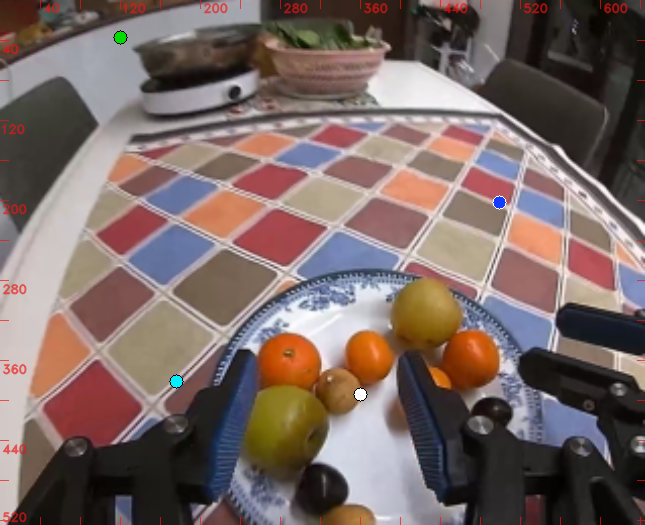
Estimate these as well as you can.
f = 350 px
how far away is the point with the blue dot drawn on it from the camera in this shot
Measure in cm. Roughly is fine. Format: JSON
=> {"estimate_cm": 38}
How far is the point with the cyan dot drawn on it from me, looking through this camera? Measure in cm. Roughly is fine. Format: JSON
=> {"estimate_cm": 22}
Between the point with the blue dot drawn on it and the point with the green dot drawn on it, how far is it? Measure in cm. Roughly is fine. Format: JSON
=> {"estimate_cm": 180}
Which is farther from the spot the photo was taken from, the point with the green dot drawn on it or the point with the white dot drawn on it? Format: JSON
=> {"estimate": "point with the green dot drawn on it"}
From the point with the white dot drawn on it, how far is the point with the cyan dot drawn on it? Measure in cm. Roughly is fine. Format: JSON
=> {"estimate_cm": 12}
